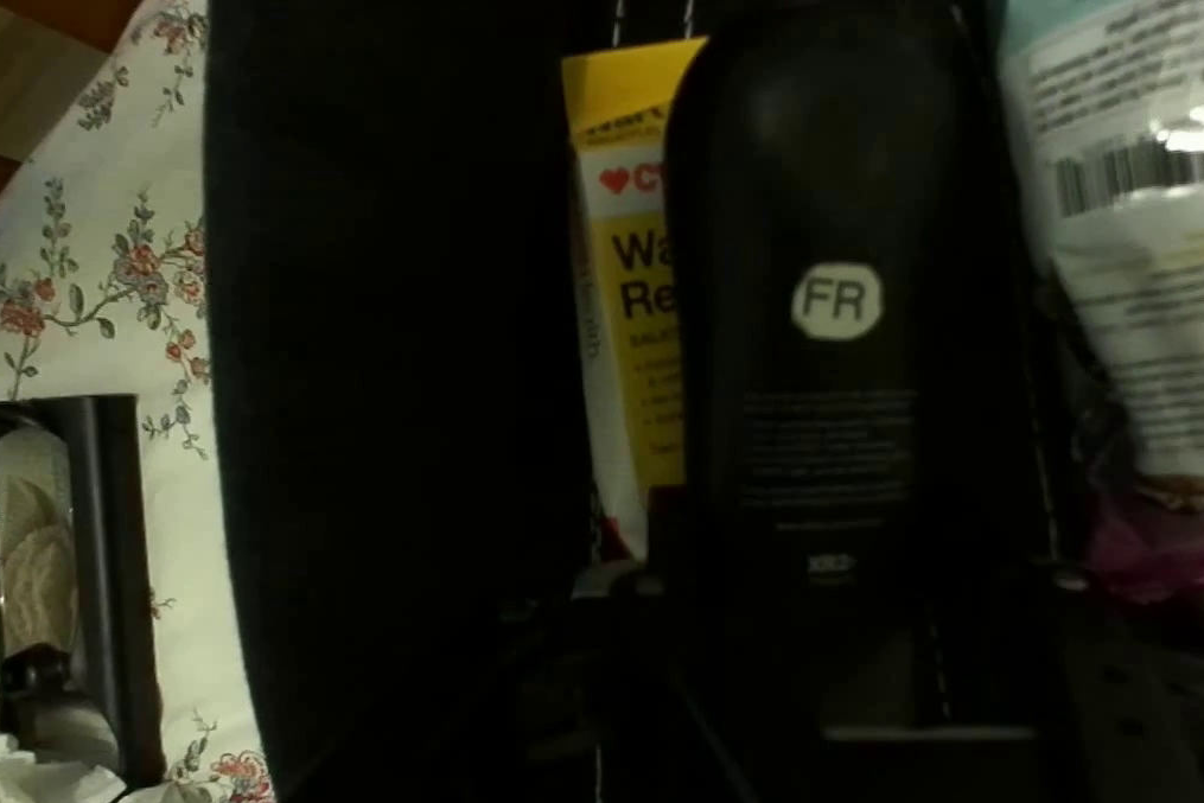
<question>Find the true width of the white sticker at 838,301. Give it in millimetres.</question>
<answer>Around 14 mm</answer>
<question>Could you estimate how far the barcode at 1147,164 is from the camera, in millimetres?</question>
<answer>Around 124 mm</answer>
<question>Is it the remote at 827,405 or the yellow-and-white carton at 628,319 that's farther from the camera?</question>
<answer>The yellow-and-white carton</answer>
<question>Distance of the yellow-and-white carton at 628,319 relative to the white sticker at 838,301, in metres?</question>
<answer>Around 0.04 m</answer>
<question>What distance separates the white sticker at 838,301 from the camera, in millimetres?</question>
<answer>Around 134 mm</answer>
